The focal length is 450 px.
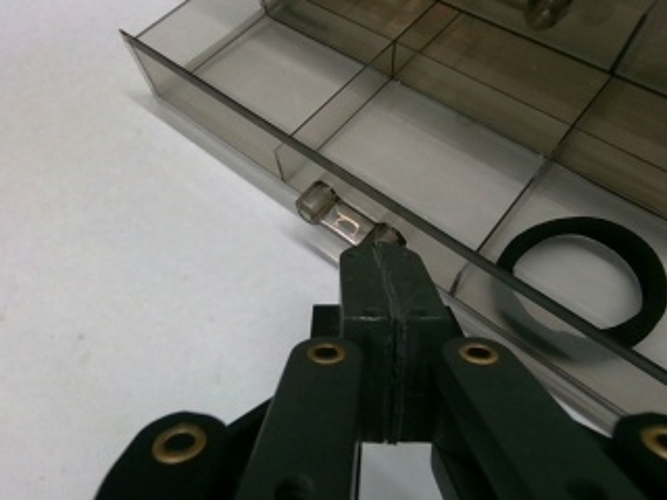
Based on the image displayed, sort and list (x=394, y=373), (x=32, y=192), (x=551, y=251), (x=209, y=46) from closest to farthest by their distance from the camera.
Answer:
(x=394, y=373) < (x=551, y=251) < (x=32, y=192) < (x=209, y=46)

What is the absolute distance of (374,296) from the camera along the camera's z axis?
8.0 cm

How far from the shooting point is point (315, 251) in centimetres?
15.1

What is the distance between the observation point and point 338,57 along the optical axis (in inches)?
7.84

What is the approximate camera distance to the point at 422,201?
15.9 cm

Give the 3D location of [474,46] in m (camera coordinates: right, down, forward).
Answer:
(0.049, -0.070, 0.155)

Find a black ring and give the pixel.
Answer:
(584,282)

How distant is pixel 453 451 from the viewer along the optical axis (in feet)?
0.223

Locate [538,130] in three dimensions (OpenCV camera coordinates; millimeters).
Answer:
(74, -43, 161)

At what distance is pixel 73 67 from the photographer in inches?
8.06

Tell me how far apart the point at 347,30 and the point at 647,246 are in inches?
5.48

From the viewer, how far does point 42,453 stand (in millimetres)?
125

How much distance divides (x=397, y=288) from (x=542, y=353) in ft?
0.241

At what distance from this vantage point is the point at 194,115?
0.176 m

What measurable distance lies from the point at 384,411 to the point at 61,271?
12.8cm

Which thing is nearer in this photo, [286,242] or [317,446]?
[317,446]

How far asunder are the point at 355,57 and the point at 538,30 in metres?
0.086

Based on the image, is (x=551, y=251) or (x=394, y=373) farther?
(x=551, y=251)
